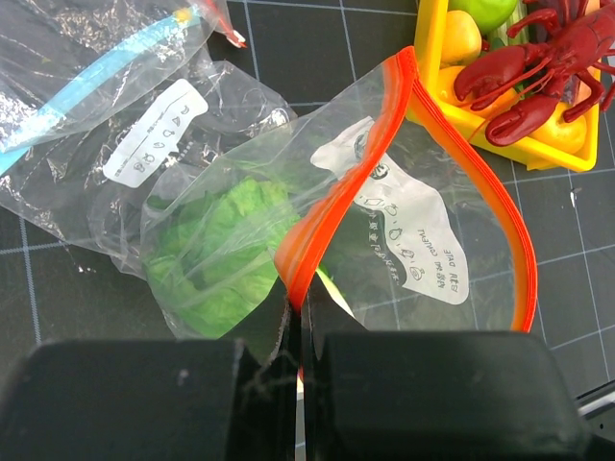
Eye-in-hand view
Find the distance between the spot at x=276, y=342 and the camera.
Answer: Around 7.8 cm
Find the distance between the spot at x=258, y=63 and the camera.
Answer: Around 36.9 cm
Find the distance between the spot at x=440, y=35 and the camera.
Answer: Around 37.3 cm
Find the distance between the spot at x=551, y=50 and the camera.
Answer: Around 38.2 cm
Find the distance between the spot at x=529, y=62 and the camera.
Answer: Around 38.0 cm
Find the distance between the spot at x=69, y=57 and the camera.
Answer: Around 28.0 cm
